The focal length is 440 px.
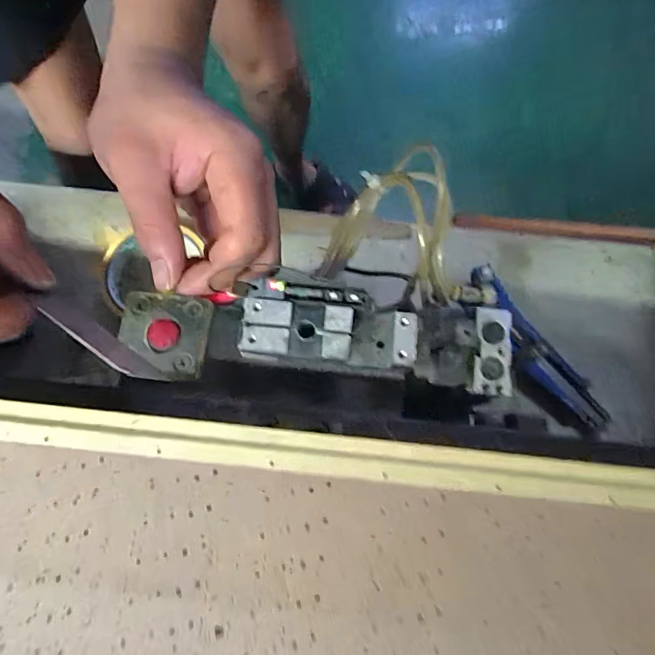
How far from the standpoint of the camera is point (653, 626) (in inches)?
6.17

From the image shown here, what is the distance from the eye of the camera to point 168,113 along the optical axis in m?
0.209

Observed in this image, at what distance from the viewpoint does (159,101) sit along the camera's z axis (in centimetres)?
21.1

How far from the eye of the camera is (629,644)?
155mm

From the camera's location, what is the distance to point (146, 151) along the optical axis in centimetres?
20.7

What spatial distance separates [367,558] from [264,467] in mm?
50

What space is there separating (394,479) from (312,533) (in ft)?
0.119

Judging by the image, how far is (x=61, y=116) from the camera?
0.559m

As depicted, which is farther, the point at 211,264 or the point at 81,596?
the point at 211,264

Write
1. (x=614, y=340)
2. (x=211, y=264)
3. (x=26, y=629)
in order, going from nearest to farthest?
(x=26, y=629), (x=211, y=264), (x=614, y=340)

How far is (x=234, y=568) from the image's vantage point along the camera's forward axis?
159mm

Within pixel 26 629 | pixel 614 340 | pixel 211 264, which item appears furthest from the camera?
pixel 614 340

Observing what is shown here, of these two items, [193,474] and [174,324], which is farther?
[174,324]

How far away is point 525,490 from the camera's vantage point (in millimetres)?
168

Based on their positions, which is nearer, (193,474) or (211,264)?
(193,474)

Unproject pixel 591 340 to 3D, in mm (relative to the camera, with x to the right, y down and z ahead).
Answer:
(232, 11, 386)

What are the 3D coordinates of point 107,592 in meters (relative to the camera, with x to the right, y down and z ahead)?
(-0.079, 0.095, 0.157)

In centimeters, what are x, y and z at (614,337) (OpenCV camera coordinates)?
(24.9, 0.9, 38.2)

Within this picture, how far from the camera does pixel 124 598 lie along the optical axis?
0.515 ft

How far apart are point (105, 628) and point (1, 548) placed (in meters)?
0.048

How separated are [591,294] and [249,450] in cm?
35.7

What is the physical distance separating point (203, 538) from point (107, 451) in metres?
0.049
